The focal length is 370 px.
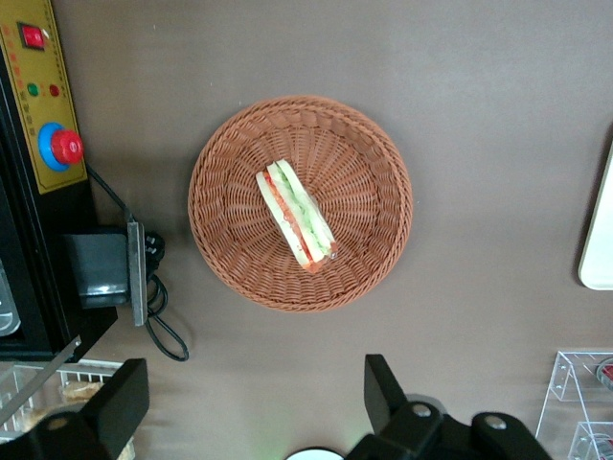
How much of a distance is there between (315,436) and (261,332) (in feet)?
0.806

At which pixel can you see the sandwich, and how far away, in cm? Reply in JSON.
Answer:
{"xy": [295, 216], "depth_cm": 45.3}

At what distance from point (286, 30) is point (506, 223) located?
40.7cm

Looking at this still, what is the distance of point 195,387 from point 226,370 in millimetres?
71

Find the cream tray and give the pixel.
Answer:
(599, 230)

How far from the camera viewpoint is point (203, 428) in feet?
2.275

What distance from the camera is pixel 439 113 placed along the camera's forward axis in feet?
1.625

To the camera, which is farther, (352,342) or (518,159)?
(352,342)

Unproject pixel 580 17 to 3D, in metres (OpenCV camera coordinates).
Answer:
(0.332, -0.265, 0.454)

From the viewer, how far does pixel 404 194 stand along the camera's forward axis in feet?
1.563

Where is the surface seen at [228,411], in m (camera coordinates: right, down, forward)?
(-0.148, 0.324, 0.679)

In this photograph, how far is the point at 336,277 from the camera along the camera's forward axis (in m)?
0.550

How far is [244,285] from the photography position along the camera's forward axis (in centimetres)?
53.5

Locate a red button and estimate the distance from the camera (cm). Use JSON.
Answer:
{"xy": [67, 147], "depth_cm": 45.4}

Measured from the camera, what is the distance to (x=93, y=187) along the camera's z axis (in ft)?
1.777

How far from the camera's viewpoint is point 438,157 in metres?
0.515

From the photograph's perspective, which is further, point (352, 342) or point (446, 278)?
point (352, 342)

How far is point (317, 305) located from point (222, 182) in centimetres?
22.0

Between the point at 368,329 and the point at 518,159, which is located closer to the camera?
the point at 518,159

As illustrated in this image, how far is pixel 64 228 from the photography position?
1.581ft

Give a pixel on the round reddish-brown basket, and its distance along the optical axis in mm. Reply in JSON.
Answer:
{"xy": [230, 220], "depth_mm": 543}
